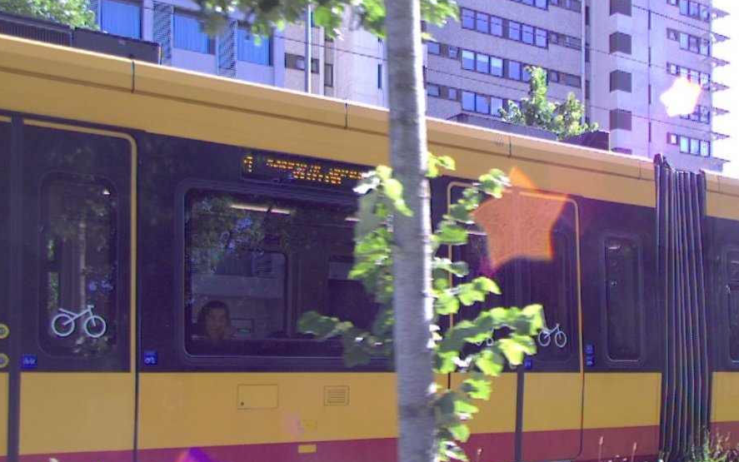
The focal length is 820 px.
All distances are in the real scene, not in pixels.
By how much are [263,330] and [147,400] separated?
1.04 metres

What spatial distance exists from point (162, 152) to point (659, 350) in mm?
5144

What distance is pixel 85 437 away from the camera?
5.33 m

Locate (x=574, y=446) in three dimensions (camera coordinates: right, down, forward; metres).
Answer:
(1.92, 1.93, 7.45)

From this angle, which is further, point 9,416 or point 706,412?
point 706,412

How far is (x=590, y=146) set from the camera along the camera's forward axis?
8.09 metres

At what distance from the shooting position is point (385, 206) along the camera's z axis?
117 inches

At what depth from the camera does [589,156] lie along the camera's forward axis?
26.2 feet

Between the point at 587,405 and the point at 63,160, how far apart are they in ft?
16.3

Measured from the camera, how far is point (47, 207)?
5.41 metres

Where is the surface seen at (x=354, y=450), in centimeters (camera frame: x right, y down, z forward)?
(-12, 166, 633)

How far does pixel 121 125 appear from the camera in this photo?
5.78 meters

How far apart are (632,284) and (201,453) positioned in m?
4.59

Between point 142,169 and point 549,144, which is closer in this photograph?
point 142,169

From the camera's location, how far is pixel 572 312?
25.5ft

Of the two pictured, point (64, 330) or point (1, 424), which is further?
point (64, 330)

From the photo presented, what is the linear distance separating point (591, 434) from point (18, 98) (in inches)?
218

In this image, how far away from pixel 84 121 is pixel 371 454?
10.3 feet

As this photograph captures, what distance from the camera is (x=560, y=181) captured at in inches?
305

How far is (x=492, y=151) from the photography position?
293 inches

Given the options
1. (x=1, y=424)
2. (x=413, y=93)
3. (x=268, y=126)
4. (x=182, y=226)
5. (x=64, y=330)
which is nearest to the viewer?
(x=413, y=93)

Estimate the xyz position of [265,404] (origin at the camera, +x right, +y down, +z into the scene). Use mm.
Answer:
(-769, 1234, 5967)

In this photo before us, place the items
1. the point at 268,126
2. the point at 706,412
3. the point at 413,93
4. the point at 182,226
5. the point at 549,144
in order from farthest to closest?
1. the point at 706,412
2. the point at 549,144
3. the point at 182,226
4. the point at 268,126
5. the point at 413,93
